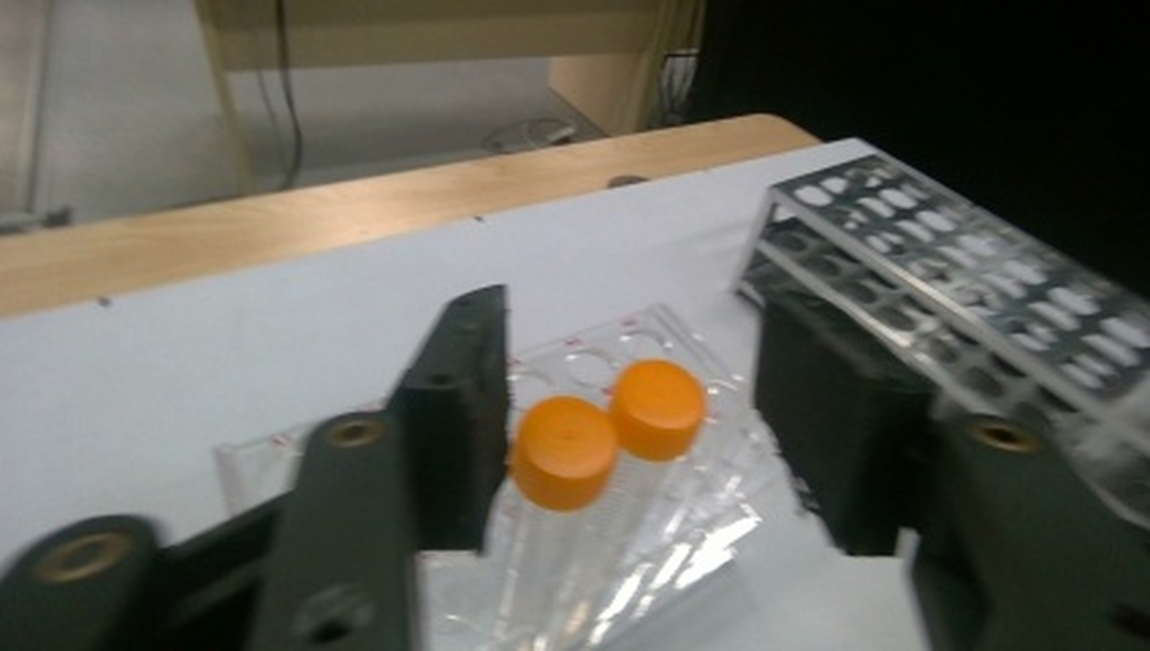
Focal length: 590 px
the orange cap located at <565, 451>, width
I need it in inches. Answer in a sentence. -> The orange cap located at <565, 451> is roughly 0.8 in across.
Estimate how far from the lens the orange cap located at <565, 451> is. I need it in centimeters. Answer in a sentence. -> In camera coordinates, the orange cap located at <565, 451> has a depth of 11.4 cm.
